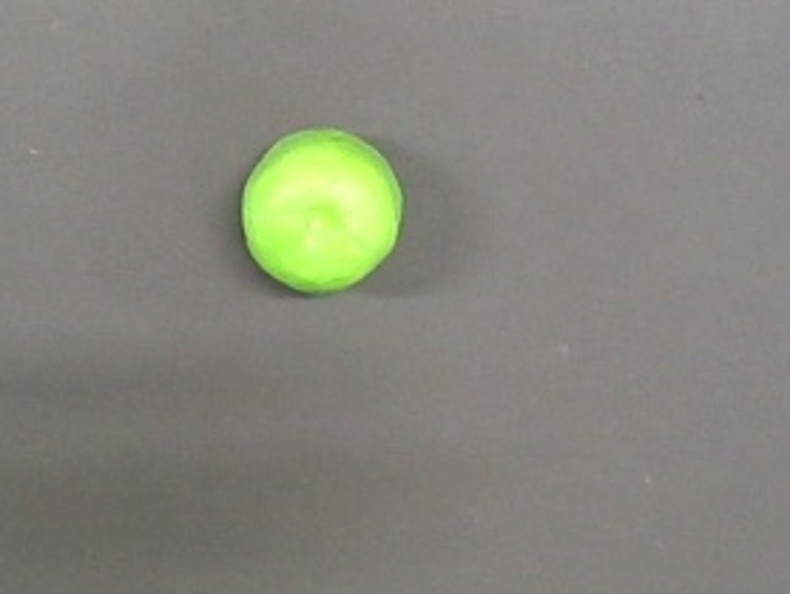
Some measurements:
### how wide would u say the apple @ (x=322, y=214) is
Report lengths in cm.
Roughly 7.8 centimeters.

